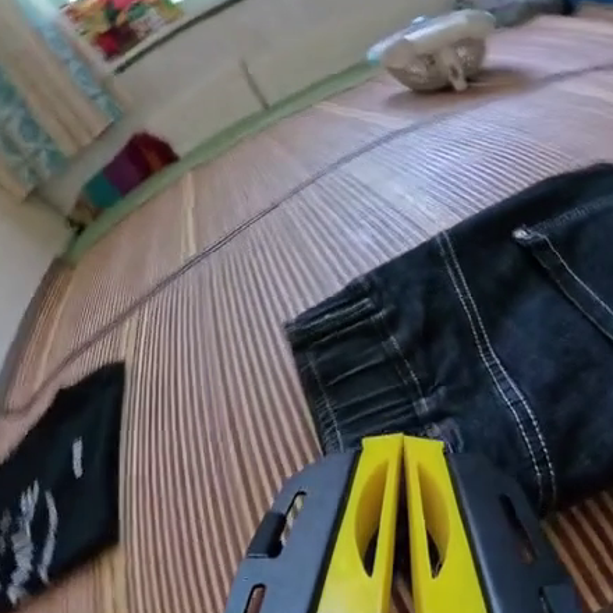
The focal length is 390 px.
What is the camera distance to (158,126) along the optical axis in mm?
1674

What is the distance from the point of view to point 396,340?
30.1cm

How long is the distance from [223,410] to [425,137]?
58.6 centimetres

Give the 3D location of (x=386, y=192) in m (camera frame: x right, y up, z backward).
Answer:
(0.110, 0.171, -0.577)

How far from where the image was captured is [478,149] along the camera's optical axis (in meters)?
0.572

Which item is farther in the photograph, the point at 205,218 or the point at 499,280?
the point at 205,218

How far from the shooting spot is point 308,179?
0.773m

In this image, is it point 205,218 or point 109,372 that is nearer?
point 109,372

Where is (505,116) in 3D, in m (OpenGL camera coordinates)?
(0.331, 0.374, -0.642)

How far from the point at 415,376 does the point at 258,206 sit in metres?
0.598

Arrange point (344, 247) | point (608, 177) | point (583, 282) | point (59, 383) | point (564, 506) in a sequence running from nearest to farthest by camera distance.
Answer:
point (564, 506) < point (583, 282) < point (608, 177) < point (344, 247) < point (59, 383)

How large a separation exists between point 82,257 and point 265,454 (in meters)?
1.415

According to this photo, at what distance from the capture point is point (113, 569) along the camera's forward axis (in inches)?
13.25

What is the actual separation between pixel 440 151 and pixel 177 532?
2.120ft

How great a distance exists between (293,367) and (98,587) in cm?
33.1

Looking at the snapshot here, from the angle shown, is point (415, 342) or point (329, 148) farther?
point (329, 148)

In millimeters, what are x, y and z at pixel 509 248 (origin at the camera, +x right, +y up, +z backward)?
(173, 60, -321)

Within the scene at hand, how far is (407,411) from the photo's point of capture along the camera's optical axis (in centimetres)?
25.2

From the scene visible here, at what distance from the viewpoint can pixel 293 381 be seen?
15.20 inches

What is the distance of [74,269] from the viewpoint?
138.2 centimetres

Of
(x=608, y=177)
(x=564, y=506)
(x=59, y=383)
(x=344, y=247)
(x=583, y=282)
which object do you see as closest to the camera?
(x=564, y=506)

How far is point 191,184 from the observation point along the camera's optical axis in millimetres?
1251

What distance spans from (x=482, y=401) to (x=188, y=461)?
0.302 metres
